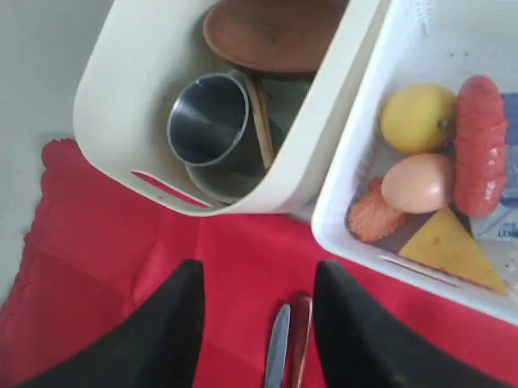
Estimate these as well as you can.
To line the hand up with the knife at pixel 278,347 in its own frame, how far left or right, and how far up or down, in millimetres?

right by 18 and down by 188

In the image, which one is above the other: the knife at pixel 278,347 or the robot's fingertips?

the robot's fingertips

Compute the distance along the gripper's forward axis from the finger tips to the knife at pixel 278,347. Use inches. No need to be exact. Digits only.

7

